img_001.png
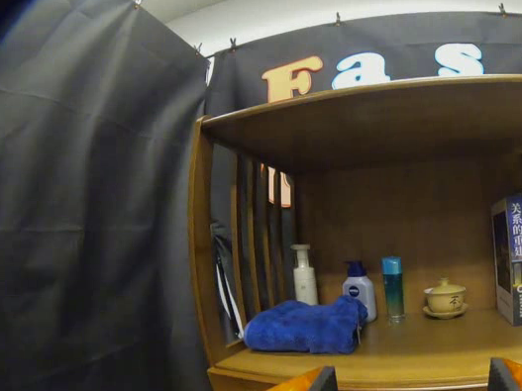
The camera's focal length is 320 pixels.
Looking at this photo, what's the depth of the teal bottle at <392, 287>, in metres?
0.548 metres
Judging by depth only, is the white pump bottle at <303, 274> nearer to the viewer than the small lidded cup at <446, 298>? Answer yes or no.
No
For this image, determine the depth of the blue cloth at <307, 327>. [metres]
0.431 metres
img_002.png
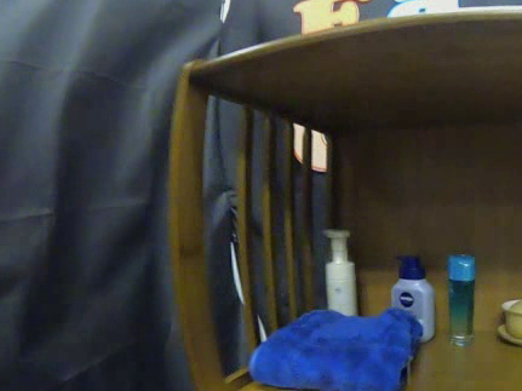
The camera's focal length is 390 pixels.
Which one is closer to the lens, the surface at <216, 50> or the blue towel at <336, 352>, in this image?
The blue towel at <336, 352>
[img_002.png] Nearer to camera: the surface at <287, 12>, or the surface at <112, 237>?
The surface at <112, 237>
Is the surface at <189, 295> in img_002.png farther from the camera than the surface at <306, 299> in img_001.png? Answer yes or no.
No
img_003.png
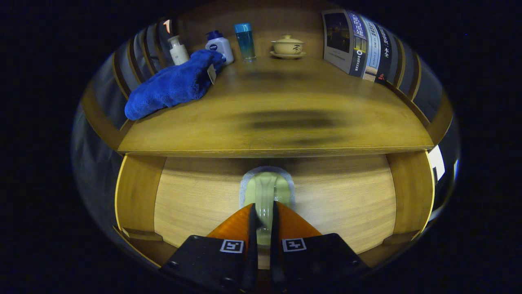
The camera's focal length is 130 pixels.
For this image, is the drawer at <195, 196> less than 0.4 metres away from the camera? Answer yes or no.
Yes
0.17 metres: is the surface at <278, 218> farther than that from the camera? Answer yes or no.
No
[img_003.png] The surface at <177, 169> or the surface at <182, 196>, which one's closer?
The surface at <182, 196>
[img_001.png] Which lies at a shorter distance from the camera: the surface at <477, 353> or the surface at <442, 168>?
The surface at <477, 353>
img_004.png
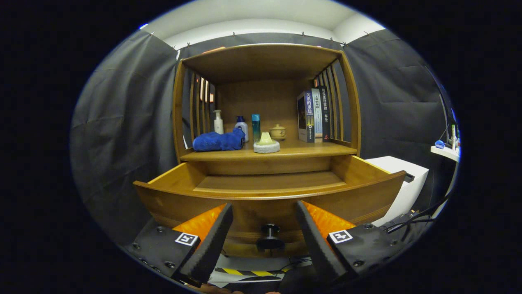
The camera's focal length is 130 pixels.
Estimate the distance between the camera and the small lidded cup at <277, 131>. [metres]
0.601 metres
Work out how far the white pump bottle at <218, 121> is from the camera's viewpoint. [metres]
0.607 metres
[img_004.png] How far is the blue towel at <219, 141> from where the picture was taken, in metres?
0.425 metres
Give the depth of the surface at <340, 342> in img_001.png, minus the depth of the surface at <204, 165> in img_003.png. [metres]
0.180 metres
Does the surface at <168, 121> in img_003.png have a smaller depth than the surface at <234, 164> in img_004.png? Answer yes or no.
Yes
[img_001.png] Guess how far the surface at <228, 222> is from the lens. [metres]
1.303 metres
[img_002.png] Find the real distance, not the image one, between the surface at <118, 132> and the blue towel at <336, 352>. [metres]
0.956 metres
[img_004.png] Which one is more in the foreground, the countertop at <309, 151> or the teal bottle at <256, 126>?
The countertop
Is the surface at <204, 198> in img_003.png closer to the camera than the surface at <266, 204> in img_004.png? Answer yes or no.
No
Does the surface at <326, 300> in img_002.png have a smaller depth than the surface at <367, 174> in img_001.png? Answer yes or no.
Yes
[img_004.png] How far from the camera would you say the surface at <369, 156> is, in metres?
1.094 metres
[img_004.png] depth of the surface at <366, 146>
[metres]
1.078 metres
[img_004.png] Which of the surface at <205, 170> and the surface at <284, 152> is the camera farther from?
The surface at <205, 170>
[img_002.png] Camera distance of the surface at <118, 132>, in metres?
1.073 metres
